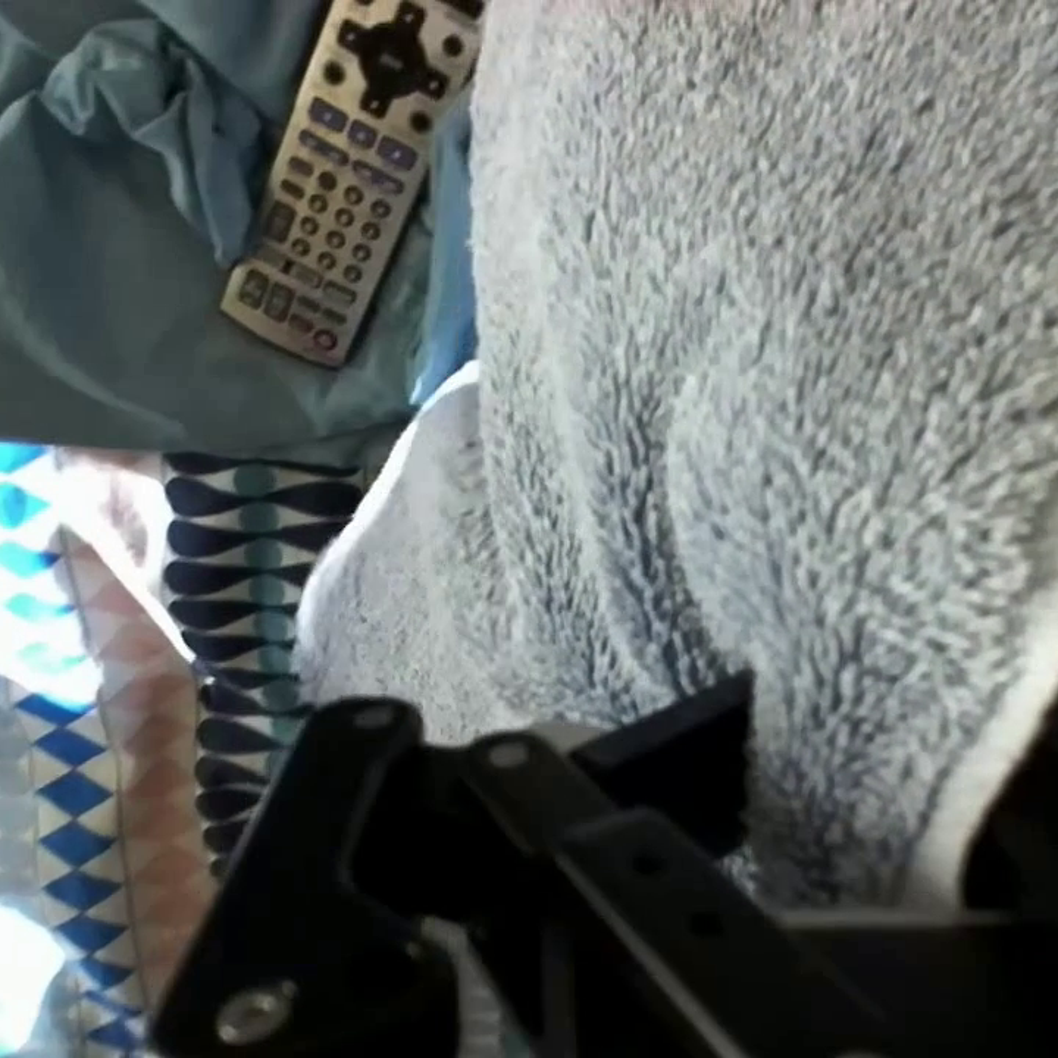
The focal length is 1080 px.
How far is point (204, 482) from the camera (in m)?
0.485
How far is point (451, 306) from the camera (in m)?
0.397
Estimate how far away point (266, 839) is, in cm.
10.4
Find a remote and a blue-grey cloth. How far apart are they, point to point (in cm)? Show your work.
Remote: at (350, 191), depth ≈ 40.1 cm
Blue-grey cloth: at (56, 309), depth ≈ 40.5 cm
Offset across the image ≈ 11.9 cm
Depth offset = 40.5 - 40.1 = 0.4 cm
Distance = √(offset across the image² + depth offset²) = √(11.9² + 0.4²) = 11.9 cm
